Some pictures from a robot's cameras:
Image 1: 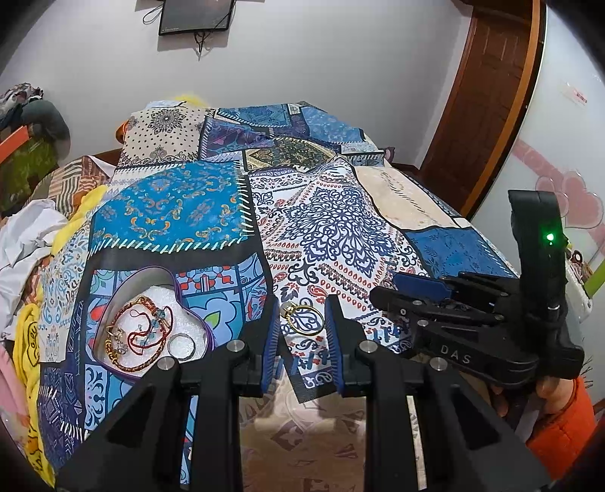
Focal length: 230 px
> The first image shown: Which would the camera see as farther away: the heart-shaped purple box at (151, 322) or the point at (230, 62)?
the point at (230, 62)
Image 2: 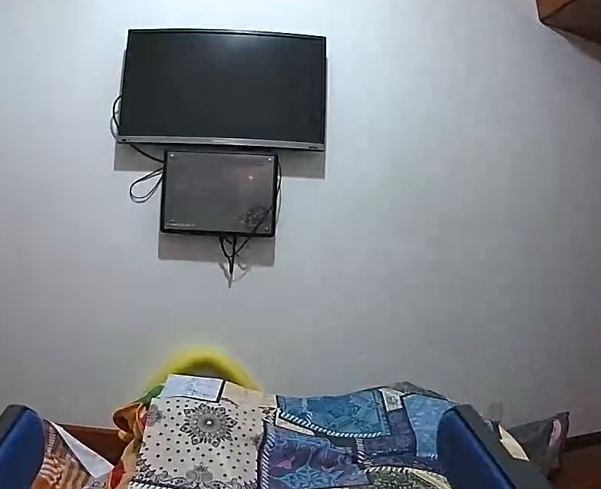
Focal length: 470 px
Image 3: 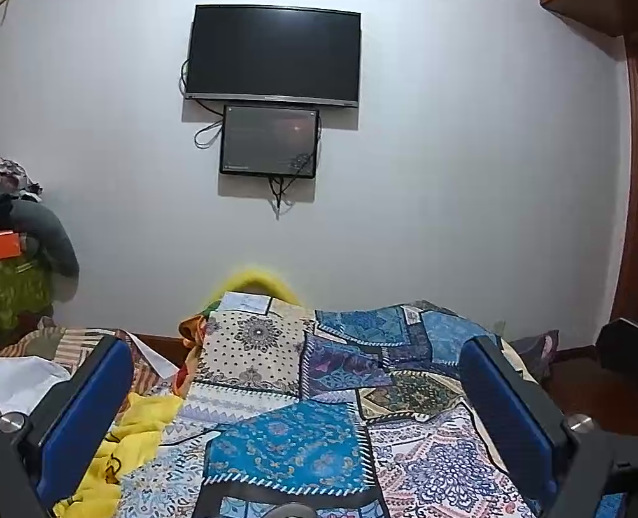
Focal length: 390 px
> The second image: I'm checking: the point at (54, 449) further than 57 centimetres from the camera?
yep
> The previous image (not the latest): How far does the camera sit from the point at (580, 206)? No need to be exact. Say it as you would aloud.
one hundred ninety-two centimetres
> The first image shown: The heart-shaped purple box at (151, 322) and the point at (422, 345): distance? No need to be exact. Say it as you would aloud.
nineteen centimetres
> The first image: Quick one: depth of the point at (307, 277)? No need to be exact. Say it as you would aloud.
nineteen centimetres
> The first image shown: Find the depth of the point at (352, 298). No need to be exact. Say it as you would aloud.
eighteen centimetres
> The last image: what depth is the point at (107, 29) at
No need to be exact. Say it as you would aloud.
one hundred forty-two centimetres
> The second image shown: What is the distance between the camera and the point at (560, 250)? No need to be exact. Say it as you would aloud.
one hundred ninety centimetres
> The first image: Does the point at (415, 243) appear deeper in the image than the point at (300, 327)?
yep
